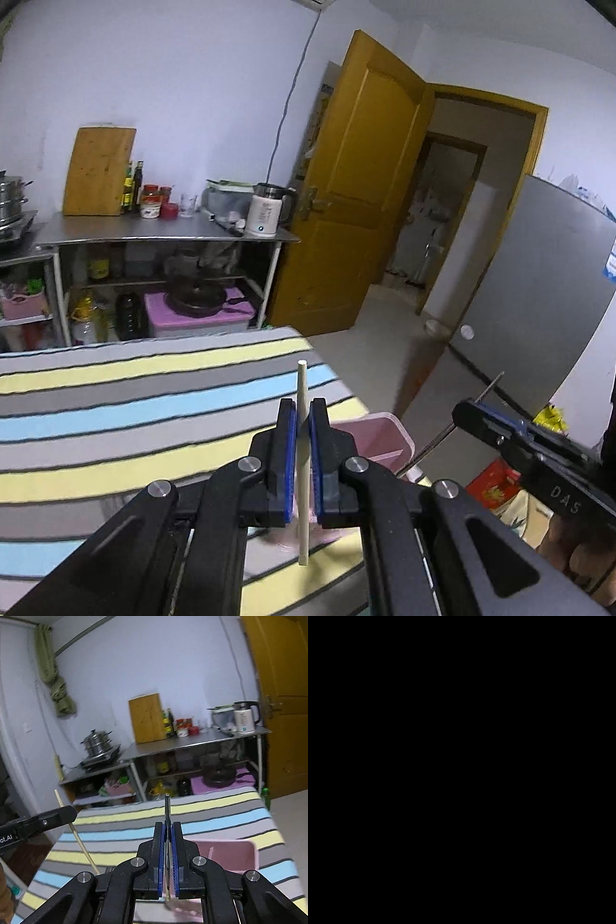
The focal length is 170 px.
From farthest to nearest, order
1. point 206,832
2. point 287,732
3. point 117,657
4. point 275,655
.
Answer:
point 117,657
point 287,732
point 275,655
point 206,832

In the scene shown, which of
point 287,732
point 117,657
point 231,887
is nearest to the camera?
point 231,887

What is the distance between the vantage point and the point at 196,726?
1509 millimetres

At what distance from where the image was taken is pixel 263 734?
1.229 meters

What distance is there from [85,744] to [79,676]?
0.792 meters

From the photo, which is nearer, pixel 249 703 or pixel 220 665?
pixel 249 703

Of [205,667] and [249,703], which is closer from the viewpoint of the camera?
[249,703]

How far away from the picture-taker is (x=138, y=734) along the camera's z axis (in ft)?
5.397

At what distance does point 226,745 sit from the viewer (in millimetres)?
1467

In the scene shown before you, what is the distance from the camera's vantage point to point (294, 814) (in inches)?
43.69

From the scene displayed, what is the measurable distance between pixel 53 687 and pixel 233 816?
1.891 m

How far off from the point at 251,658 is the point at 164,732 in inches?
47.01

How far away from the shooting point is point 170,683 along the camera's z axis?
1.466 meters

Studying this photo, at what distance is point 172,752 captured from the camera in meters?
1.612

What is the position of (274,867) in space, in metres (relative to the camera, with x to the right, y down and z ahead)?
(0.258, 0.205, 0.257)

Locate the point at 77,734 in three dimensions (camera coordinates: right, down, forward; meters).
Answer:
(-0.854, -0.406, 1.757)

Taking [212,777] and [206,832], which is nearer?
[206,832]

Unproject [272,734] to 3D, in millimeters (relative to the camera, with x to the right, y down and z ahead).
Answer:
(966, -319, 1153)

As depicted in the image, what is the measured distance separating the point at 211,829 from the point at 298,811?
1329mm

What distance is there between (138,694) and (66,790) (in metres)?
1.131

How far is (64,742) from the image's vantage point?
1.602m

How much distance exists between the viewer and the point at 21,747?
42.08 inches

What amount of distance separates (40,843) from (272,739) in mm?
2767
